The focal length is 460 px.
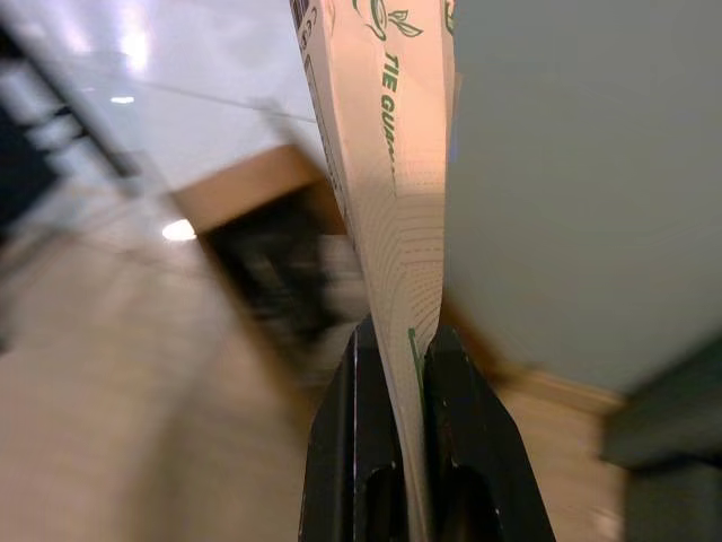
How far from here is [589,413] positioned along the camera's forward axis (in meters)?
0.777

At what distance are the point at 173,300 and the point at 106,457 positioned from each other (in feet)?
0.919

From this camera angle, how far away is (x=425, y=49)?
4.40 inches

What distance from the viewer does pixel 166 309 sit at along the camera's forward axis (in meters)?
0.854

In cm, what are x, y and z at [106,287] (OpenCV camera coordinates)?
(-48.9, 4.1, 87.6)

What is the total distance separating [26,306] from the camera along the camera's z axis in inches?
33.49

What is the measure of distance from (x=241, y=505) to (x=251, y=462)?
6.4 cm

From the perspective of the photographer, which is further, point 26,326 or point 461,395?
point 26,326

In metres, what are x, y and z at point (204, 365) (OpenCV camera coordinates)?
(-0.275, 0.174, 0.803)

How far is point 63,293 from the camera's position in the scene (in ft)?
2.849

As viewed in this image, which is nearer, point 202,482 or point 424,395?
point 424,395

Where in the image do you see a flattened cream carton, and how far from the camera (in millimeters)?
[390, 168], 89 millimeters

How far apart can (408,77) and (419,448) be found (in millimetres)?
79

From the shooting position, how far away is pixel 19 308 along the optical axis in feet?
2.781

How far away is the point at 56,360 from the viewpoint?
802 mm

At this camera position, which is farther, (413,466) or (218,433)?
(218,433)

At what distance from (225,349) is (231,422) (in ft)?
0.417

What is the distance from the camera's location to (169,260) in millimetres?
913
